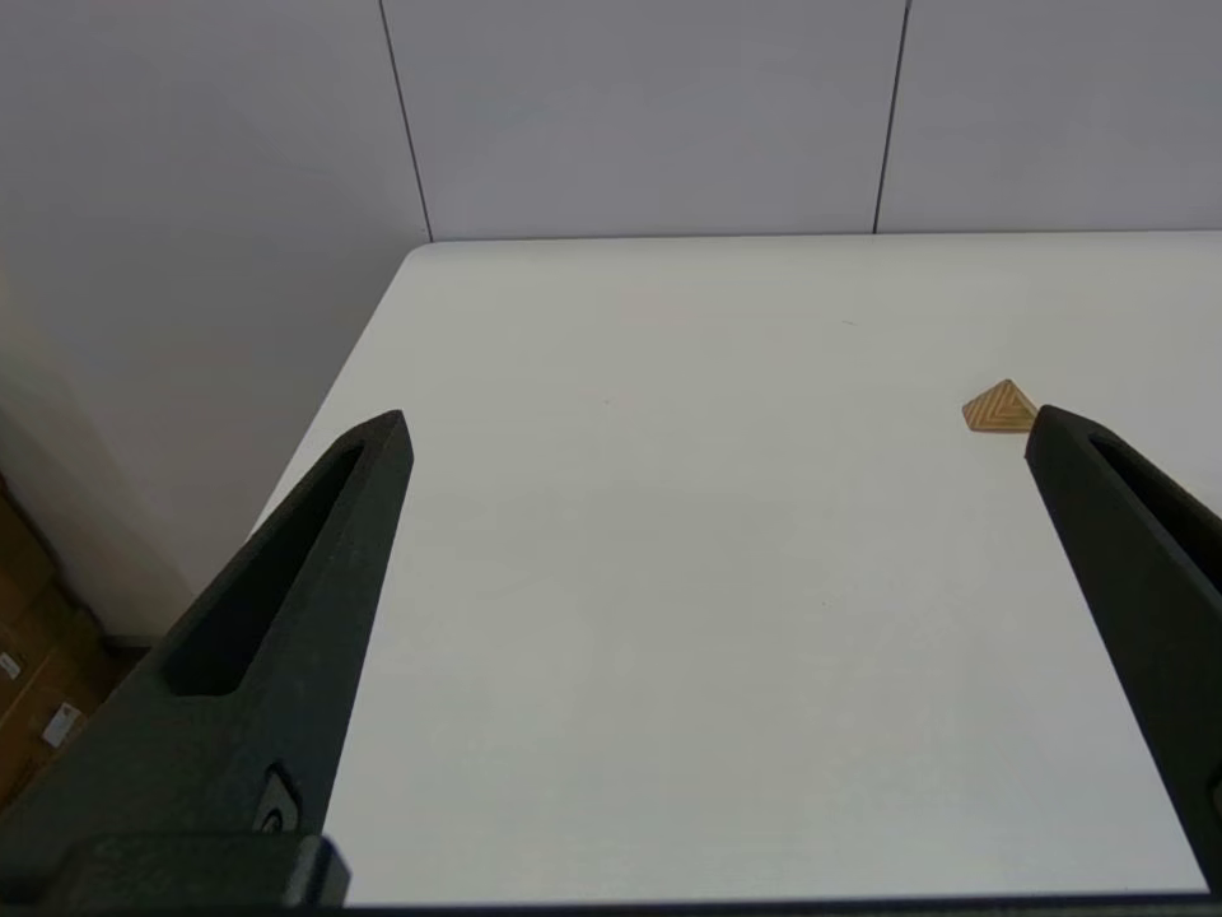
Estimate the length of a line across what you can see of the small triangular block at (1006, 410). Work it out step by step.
Actual size ≈ 3.7 cm
Opposite edges: (975, 431), (1026, 398)
Size in the image = √((1026 − 975)² + (431 − 398)²) = 61 px
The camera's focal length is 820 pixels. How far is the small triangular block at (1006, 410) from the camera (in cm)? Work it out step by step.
Depth = focal length × actual size / size in the image = 820 × 3.7 / 61 = 49.7 cm
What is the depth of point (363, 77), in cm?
65.3
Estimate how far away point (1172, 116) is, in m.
0.652
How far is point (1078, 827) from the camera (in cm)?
32.2
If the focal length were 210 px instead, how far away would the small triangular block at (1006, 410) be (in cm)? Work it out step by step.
Depth = focal length × actual size / size in the image = 210 × 3.7 / 61 = 12.7 cm
